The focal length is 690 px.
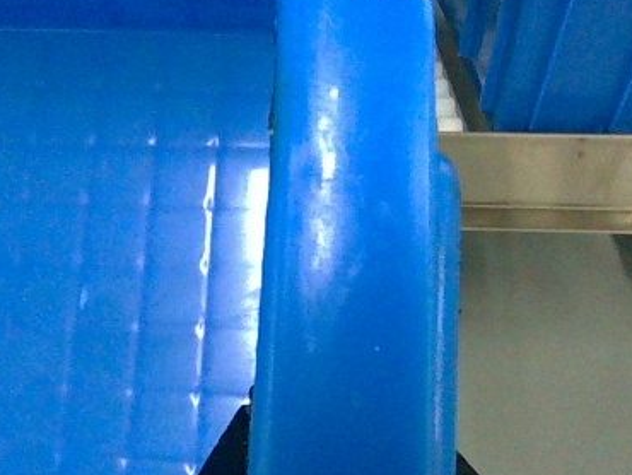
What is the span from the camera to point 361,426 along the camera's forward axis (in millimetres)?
65

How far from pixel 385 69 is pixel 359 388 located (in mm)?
34

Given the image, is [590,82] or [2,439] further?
[590,82]

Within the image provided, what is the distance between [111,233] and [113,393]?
5.7cm

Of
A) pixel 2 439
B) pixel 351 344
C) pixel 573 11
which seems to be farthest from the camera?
pixel 573 11

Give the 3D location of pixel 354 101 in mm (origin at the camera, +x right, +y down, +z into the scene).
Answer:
(4, -15, 75)

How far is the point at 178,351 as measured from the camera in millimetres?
228

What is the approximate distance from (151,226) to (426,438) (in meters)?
0.193

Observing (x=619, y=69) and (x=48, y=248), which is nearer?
(x=48, y=248)

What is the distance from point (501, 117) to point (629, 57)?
0.318 feet

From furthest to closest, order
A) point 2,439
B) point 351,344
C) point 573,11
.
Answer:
point 573,11 > point 2,439 > point 351,344

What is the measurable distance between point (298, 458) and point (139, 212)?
0.191m

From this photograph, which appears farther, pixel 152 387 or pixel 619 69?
pixel 619 69

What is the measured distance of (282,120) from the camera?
0.075m

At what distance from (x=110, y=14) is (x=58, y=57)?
0.083ft

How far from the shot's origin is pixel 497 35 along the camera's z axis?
53.4 cm

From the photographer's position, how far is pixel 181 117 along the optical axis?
0.835ft

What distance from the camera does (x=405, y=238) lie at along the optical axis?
2.75 inches

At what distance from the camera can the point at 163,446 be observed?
218 mm

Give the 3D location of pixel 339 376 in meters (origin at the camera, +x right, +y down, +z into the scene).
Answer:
(0.002, 0.013, 0.065)

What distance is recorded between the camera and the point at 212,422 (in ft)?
0.746

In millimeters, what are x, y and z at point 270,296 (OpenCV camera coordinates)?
(-5, 6, 68)

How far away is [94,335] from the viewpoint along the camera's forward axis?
22.5 cm
